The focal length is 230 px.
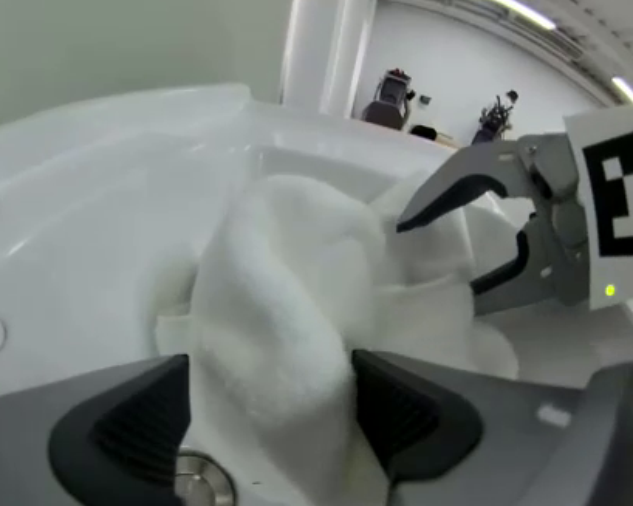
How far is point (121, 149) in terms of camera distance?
0.451 feet

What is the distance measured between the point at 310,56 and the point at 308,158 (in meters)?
1.05

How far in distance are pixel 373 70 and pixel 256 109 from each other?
420.0cm

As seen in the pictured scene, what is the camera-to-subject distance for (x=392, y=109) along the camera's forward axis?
2.09 m

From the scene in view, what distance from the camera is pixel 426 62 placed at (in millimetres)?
3111

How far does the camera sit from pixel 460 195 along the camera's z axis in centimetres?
15.8

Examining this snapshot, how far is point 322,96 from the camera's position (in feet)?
3.38

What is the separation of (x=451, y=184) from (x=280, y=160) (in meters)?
0.17

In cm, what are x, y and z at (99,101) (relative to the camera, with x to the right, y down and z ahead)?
(-18.4, -13.6, 12.4)

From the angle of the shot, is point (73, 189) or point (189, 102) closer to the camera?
point (73, 189)

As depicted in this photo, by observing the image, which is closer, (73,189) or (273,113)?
(73,189)

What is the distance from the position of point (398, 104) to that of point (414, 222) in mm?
2725

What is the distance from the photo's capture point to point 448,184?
0.15m

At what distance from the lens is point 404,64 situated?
10.449 feet

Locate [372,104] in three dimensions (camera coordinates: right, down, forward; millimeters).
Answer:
(601, -1466, 2087)

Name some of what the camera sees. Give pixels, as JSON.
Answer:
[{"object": "drain", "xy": [203, 494]}]

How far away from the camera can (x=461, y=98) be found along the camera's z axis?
333.3cm
